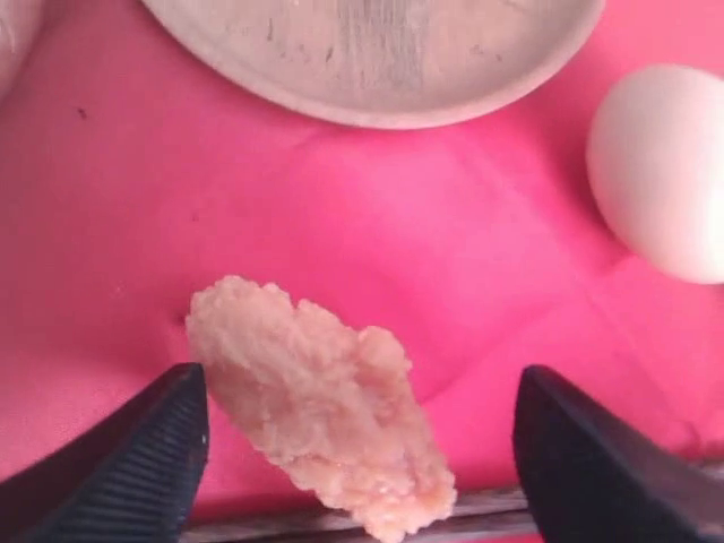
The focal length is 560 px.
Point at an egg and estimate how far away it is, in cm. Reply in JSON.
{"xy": [662, 170], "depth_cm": 13.4}
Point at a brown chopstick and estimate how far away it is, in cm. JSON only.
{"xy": [258, 524], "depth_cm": 12.9}
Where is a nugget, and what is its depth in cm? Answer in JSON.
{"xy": [318, 408], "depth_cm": 10.9}
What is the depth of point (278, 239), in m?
0.147
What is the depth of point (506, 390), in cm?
14.6
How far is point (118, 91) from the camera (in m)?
0.149
